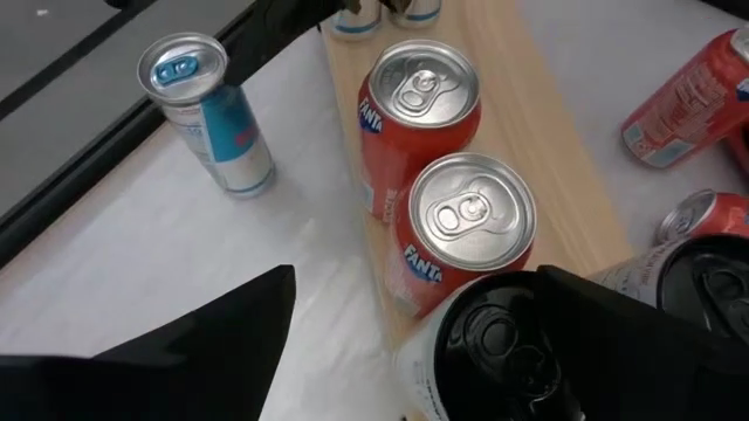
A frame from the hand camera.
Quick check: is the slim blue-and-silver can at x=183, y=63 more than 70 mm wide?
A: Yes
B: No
B
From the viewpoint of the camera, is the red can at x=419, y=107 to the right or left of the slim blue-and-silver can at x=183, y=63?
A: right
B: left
A
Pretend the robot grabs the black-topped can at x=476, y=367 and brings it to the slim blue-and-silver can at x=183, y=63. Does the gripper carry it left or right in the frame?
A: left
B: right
A
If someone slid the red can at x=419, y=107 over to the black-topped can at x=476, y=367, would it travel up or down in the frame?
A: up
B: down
B
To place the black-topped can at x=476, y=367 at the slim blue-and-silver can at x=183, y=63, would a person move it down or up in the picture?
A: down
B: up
B
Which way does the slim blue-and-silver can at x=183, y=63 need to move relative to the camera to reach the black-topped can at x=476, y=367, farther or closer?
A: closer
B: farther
A
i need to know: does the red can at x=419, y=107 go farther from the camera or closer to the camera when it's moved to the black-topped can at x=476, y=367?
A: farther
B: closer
B
